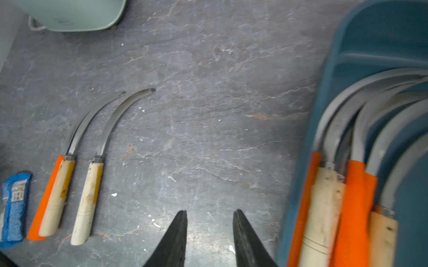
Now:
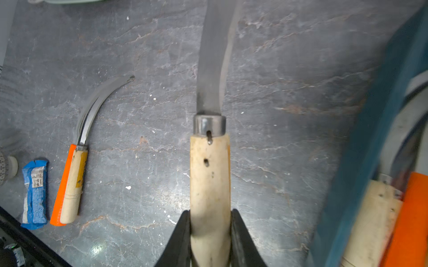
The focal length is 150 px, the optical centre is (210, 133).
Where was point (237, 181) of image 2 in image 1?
[216, 180]
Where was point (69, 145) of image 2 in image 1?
[57, 156]
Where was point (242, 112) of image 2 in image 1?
[219, 120]
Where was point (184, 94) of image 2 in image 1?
[170, 106]
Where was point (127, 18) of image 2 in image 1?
[122, 44]
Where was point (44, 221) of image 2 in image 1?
[20, 238]
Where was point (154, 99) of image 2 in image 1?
[142, 110]
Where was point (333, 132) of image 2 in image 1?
[292, 133]
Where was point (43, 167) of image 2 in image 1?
[25, 180]
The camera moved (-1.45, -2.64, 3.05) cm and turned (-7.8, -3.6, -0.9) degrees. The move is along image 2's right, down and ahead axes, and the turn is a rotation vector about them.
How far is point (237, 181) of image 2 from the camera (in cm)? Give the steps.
In image 1: (216, 180)
Lens distortion: small
Without the rotation = (216, 180) rotated by (7.8, 3.6, 0.9) degrees = (225, 159)
Shift in y = 159 - 181 = -22 px
Pixels from centre = 159 - 133 = 26 px
Depth = (focal length * move down - pixels from centre * move ahead) / shift = (150 * (-2.64) - 26 * 3.05) / (-22) = (-396 - 79.3) / (-22) = -475.3 / (-22) = 21.6 cm
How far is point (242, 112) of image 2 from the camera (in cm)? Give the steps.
In image 1: (219, 120)
Lens distortion: small
Without the rotation = (219, 120) rotated by (7.8, 3.6, 0.9) degrees = (229, 99)
Shift in x = 229 - 242 = -13 px
Pixels from centre = 229 - 210 = 19 px
Depth = (focal length * move right - pixels from centre * move ahead) / shift = (150 * (-1.45) - 19 * 3.05) / (-13) = (-217.5 - 57.95) / (-13) = -275.45 / (-13) = 21.2 cm
